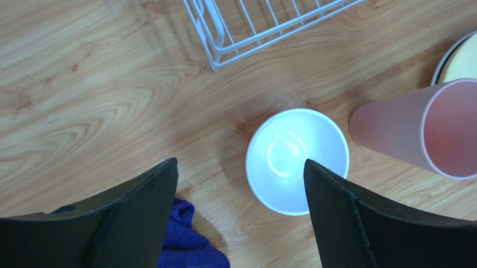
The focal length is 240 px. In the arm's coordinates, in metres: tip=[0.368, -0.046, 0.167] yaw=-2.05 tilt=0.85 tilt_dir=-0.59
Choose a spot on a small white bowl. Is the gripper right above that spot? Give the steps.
Small white bowl: pixel (297, 159)
Spot straight below the gripper: (226, 147)
Gap right in the picture ≈ 0.089 m
Gap up in the picture ≈ -0.013 m
Picture right, in the arm's axes = (cos(yaw), sin(yaw)) = (cos(-2.05), sin(-2.05)) = (-0.461, -0.887)
Picture up, in the arm's axes = (-sin(yaw), cos(yaw)) = (0.887, -0.461)
Move = gap right × picture right + gap up × picture up = 0.089 × (-0.461, -0.887) + (-0.013) × (0.887, -0.461) = (-0.053, -0.073) m
Target = tip + move = (0.368, -0.046) + (-0.053, -0.073) = (0.315, -0.119) m
Distance to move = √((-0.053)² + (-0.073)²) = 0.090 m
Lined up (within 0.02 m)? 0.090 ≥ 0.02, so no
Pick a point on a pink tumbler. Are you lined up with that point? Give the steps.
Pink tumbler: pixel (414, 131)
Spot straight below the gripper: (226, 147)
Gap right in the picture ≈ 0.156 m
Gap up in the picture ≈ 0.023 m
Picture right, in the arm's axes = (cos(yaw), sin(yaw)) = (cos(-2.05), sin(-2.05)) = (-0.461, -0.887)
Picture up, in the arm's axes = (-sin(yaw), cos(yaw)) = (0.887, -0.461)
Move = gap right × picture right + gap up × picture up = 0.156 × (-0.461, -0.887) + 0.023 × (0.887, -0.461) = (-0.052, -0.149) m
Target = tip + move = (0.368, -0.046) + (-0.052, -0.149) = (0.316, -0.195) m
Distance to move = √((-0.052)² + (-0.149)²) = 0.158 m
Lined up (within 0.02 m)? 0.158 ≥ 0.02, so no
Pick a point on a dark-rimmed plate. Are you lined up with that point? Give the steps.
Dark-rimmed plate: pixel (441, 62)
Spot straight below the gripper: (226, 147)
Gap right in the picture ≈ 0.280 m
Gap up in the picture ≈ 0.114 m
Picture right, in the arm's axes = (cos(yaw), sin(yaw)) = (cos(-2.05), sin(-2.05)) = (-0.461, -0.887)
Picture up, in the arm's axes = (-sin(yaw), cos(yaw)) = (0.887, -0.461)
Move = gap right × picture right + gap up × picture up = 0.280 × (-0.461, -0.887) + 0.114 × (0.887, -0.461) = (-0.028, -0.301) m
Target = tip + move = (0.368, -0.046) + (-0.028, -0.301) = (0.340, -0.347) m
Distance to move = √((-0.028)² + (-0.301)²) = 0.302 m
Lined up (within 0.02 m)? 0.302 ≥ 0.02, so no
